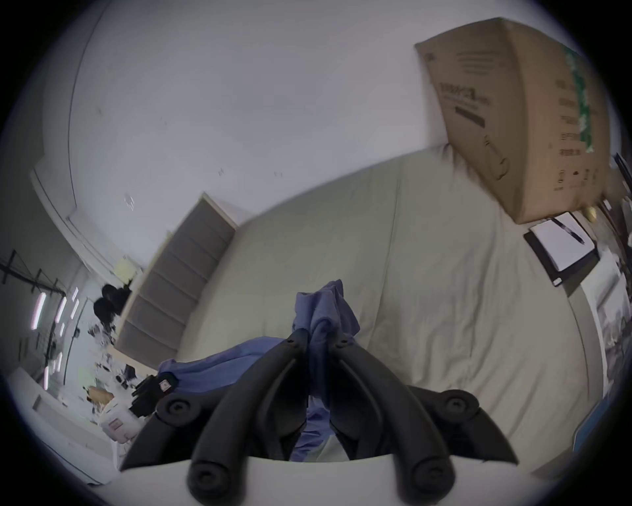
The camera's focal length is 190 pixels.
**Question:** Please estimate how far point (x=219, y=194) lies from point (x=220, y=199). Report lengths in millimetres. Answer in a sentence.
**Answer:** The direct distance between point (x=219, y=194) and point (x=220, y=199) works out to 40 mm.

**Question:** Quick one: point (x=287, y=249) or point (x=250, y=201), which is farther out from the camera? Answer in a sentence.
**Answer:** Ranking point (x=250, y=201) and point (x=287, y=249) by depth, the farther comes out as point (x=250, y=201).

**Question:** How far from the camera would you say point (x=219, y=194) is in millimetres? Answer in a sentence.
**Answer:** Measured from the camera, point (x=219, y=194) is 1169 mm away.

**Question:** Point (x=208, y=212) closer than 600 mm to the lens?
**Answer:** No.

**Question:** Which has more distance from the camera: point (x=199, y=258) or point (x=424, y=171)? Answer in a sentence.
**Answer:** Between point (x=424, y=171) and point (x=199, y=258), the one lying at greater depth is point (x=199, y=258).

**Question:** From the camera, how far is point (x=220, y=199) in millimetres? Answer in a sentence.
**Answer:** From the viewpoint of this photo, point (x=220, y=199) is 1200 mm away.

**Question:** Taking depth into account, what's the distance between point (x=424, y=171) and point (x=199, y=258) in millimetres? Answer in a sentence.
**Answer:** The Euclidean distance from point (x=424, y=171) to point (x=199, y=258) measures 1362 mm.

